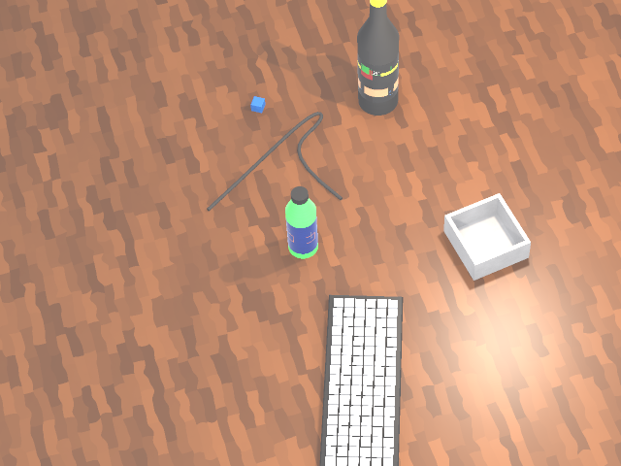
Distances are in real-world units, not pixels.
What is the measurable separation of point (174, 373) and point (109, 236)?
31.2cm

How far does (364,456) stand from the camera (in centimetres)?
269.3

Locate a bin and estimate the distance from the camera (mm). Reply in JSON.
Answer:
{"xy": [486, 236], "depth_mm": 2934}

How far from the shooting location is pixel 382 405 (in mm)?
2742

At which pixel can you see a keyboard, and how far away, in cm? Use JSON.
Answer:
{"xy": [362, 382], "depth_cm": 277.0}

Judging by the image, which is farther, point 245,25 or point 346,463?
point 245,25

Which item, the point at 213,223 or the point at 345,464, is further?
the point at 213,223

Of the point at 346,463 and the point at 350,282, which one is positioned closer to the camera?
the point at 346,463

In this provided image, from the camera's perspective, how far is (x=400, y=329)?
2823mm

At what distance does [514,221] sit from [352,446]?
509 millimetres

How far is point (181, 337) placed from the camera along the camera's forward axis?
112.05 inches

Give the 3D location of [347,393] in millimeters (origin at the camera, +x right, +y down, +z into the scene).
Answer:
(63, 271, 2756)

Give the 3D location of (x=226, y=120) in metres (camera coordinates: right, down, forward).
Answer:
(-0.159, -0.213, 3.100)

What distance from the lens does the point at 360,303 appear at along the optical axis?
285.1 cm

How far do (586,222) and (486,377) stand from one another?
0.368m

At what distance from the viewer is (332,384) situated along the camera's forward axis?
9.085ft

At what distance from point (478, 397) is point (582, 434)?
183 mm

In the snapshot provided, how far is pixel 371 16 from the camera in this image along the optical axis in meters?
2.898

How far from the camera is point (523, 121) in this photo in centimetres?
307.4
